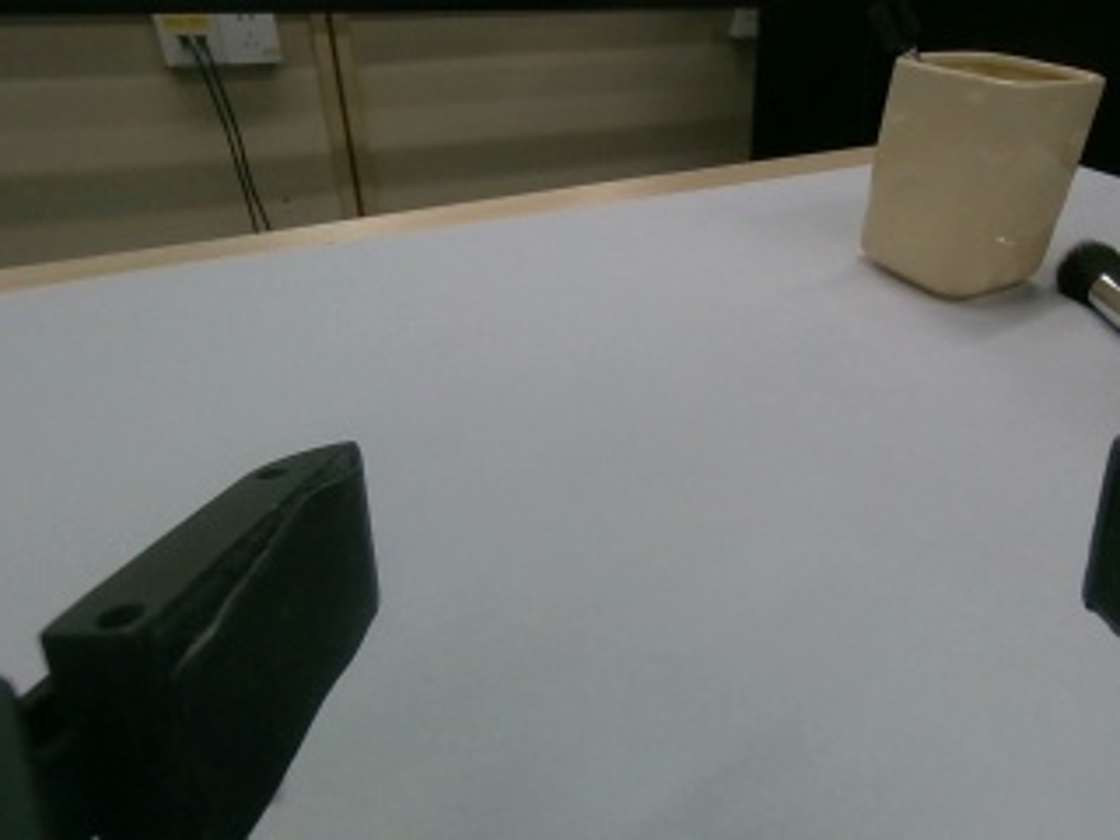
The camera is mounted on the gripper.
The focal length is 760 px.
A grasp on the cup requires a jaw opening of about 9.8cm.
From the lens, the cup is about 34.7cm away.
